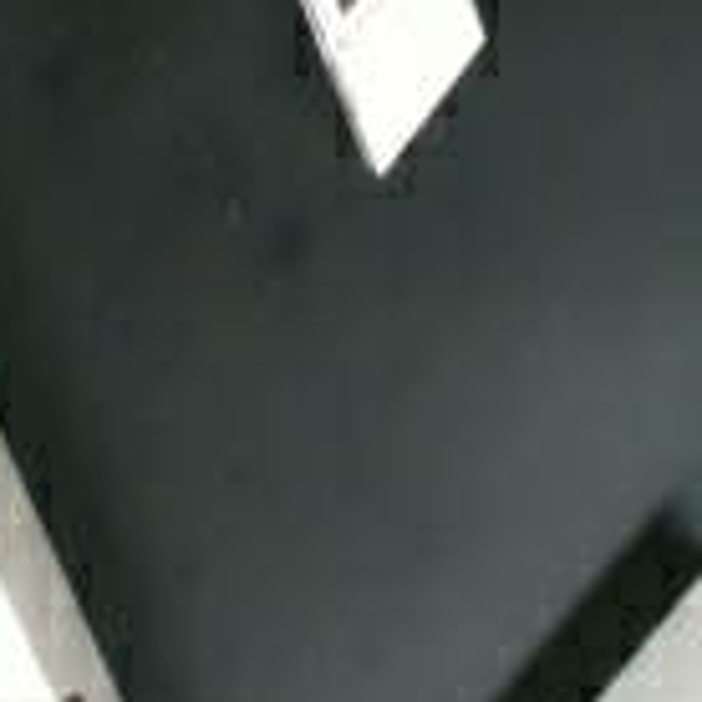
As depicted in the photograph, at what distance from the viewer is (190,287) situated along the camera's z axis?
0.691ft

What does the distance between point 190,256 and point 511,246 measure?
3.38 inches

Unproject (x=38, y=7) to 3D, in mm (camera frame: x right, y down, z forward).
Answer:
(-76, -47, 200)

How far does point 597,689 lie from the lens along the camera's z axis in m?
0.234

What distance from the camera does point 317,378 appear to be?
0.709 feet

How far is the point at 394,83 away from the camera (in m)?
0.180

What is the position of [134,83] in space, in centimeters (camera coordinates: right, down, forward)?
(-5.4, -3.8, 20.4)

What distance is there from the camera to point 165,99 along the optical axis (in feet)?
0.673

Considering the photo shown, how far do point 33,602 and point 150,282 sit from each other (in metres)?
0.052

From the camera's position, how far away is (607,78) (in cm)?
21.6

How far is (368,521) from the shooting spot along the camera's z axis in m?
0.222

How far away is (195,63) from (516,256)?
0.294 ft

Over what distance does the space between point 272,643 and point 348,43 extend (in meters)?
0.097

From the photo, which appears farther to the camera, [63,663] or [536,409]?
[536,409]

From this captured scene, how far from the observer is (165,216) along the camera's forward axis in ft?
0.683

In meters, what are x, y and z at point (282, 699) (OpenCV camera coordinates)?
(-0.019, 0.054, 0.224)

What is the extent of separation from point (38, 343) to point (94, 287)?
16 mm

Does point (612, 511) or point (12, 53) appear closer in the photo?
point (12, 53)

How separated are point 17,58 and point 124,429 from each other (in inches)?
2.27

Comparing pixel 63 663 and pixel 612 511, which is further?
pixel 612 511

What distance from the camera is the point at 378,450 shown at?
0.721 ft
